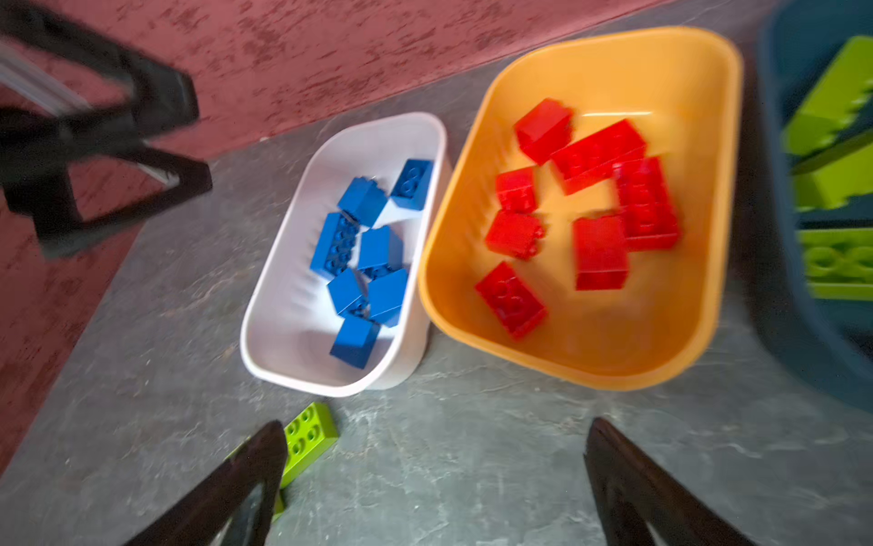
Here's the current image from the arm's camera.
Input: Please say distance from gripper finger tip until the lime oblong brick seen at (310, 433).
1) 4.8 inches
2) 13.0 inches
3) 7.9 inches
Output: 3) 7.9 inches
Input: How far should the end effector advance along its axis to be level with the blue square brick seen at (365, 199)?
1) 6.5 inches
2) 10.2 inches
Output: 2) 10.2 inches
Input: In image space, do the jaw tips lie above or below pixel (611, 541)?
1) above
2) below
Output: 1) above
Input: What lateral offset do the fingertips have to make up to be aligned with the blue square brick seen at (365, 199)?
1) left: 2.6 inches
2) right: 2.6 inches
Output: 1) left: 2.6 inches
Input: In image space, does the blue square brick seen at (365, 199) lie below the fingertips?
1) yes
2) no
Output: 2) no
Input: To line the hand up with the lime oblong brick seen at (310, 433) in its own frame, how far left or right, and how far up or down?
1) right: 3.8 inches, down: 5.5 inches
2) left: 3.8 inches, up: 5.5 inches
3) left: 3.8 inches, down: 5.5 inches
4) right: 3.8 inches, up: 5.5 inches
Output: 3) left: 3.8 inches, down: 5.5 inches
